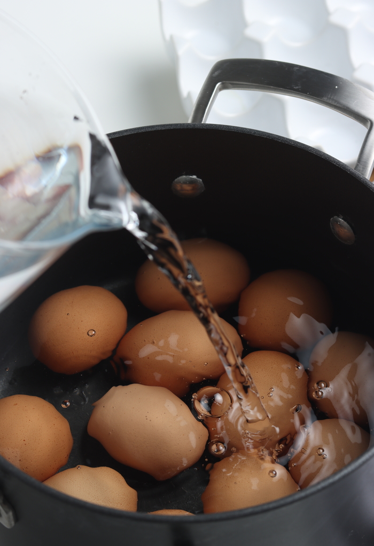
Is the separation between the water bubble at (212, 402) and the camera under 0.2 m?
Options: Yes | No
No
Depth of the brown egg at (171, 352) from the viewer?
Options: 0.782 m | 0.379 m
0.379 m
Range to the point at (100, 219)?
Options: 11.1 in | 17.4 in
11.1 in
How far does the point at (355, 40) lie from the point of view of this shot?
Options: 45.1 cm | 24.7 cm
45.1 cm
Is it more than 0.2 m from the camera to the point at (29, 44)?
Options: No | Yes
Yes
